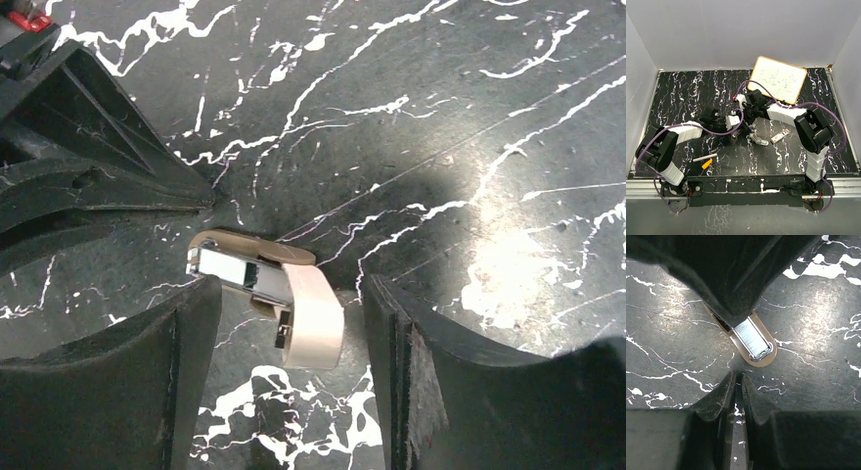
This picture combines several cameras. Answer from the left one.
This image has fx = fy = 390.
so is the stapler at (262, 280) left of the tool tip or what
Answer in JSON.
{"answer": true}
